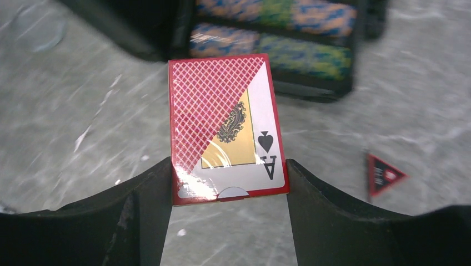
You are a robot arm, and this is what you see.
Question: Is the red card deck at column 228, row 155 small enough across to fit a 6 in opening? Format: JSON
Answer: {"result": true}

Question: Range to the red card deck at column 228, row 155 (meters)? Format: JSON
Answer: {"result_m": 0.142}

